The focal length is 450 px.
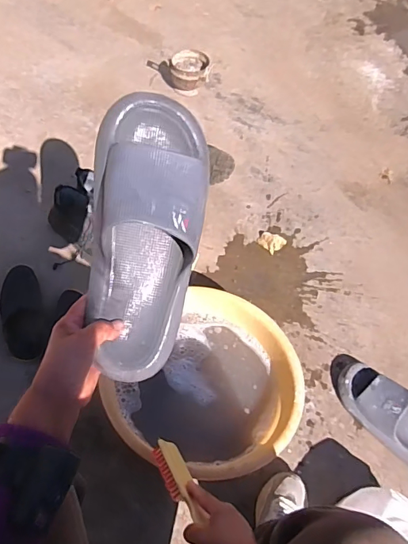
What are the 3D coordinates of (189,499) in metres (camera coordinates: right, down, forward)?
(-0.020, 0.304, 0.576)

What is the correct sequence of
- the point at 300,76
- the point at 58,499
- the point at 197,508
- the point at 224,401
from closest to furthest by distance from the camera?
the point at 58,499 < the point at 197,508 < the point at 224,401 < the point at 300,76

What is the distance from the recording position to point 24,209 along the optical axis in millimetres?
1254

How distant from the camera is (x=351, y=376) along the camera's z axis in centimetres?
110.7

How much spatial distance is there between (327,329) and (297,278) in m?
0.167

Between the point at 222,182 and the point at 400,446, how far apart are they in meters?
0.866

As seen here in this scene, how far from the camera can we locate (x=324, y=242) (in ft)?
4.609

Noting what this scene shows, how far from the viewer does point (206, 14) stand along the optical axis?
2.105 metres

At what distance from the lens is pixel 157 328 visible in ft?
1.544

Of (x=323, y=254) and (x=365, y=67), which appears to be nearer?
(x=323, y=254)

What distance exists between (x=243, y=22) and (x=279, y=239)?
124.9cm

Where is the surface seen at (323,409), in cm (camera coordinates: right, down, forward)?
(27.2, 32.7, 108.5)

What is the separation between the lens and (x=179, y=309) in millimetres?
481

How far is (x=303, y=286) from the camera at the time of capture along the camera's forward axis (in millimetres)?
1293

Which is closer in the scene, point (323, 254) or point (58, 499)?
point (58, 499)

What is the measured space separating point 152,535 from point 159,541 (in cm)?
1.9

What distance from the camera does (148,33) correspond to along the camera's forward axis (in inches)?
75.31

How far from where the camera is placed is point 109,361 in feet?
1.510

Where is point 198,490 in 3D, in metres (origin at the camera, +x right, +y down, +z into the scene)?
(-0.009, 0.294, 0.582)

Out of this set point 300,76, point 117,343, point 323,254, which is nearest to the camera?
point 117,343

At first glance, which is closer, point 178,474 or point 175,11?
point 178,474

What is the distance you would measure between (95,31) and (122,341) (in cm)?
178.7

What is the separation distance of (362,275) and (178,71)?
940 millimetres
